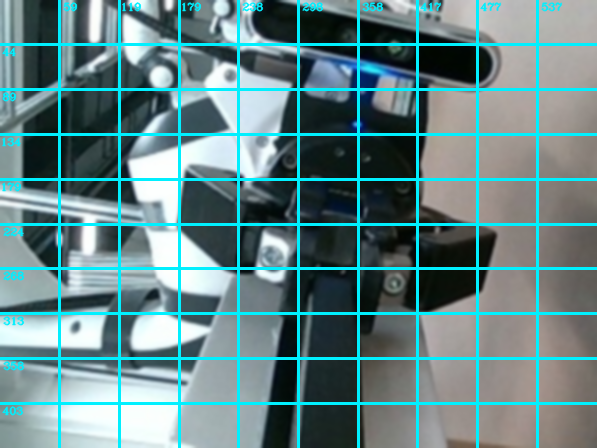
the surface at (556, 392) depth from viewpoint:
461 mm
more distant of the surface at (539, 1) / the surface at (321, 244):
the surface at (539, 1)
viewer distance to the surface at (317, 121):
333 mm
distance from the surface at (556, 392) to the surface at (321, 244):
267 mm
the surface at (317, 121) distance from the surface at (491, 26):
548 mm
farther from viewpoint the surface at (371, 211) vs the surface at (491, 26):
the surface at (491, 26)
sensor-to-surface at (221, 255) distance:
302 mm
